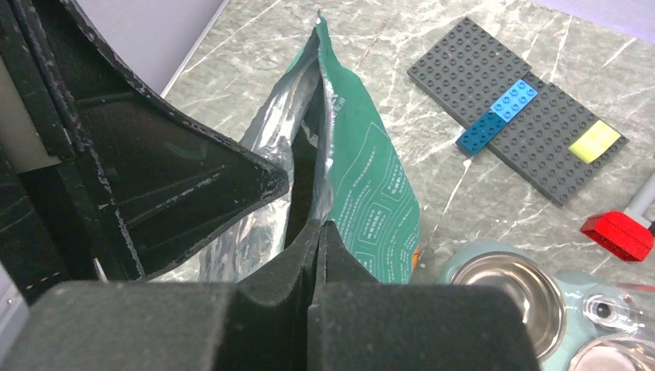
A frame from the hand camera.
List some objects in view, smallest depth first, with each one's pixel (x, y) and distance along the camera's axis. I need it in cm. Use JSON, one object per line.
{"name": "double pet bowl", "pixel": [573, 321], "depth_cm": 38.2}
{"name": "red brush", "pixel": [626, 233], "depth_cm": 41.1}
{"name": "yellow sticky note", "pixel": [600, 137], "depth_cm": 43.3}
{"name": "blue toy brick", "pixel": [535, 144], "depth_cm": 46.3}
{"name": "blue toy brick", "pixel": [490, 124], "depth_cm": 46.7}
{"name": "blue toy brick", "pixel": [520, 93], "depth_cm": 47.0}
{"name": "blue toy brick", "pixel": [468, 70], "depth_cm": 49.8}

